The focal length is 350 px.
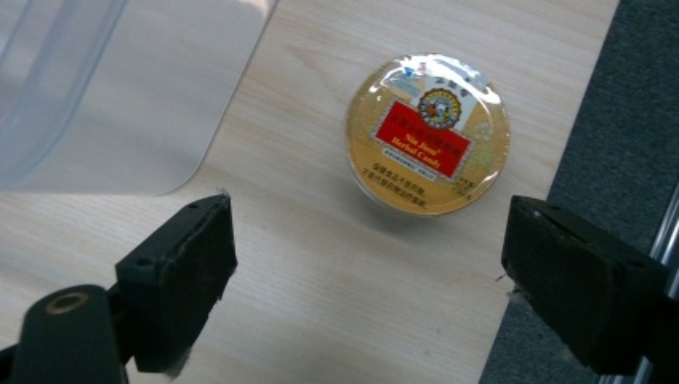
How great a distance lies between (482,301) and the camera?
16.6 centimetres

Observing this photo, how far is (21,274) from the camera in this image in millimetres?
169

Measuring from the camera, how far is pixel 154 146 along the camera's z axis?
171 mm

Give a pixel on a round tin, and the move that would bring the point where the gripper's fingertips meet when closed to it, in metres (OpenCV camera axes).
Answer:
(428, 132), offset (0.029, -0.032, 0.035)

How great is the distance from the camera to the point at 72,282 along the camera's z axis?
16.8 centimetres

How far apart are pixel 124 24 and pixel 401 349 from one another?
21.2cm

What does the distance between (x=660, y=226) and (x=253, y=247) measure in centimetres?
90.7

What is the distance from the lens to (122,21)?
0.573ft

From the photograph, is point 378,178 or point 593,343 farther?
point 378,178

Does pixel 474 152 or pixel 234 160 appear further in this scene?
pixel 234 160

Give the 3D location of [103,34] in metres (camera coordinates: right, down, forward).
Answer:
(-0.119, -0.080, 0.174)

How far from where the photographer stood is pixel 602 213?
72.5 cm

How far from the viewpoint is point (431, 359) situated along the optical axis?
165 mm

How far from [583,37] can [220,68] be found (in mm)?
182

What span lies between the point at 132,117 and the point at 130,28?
0.046 metres

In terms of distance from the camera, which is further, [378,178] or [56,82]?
[56,82]

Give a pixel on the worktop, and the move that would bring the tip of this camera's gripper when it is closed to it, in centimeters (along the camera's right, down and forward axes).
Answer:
[337,306], offset (-1.0, 4.8, 5.4)

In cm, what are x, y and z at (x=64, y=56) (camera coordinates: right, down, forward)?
(-13.8, -6.8, 17.4)

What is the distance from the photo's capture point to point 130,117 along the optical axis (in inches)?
6.78
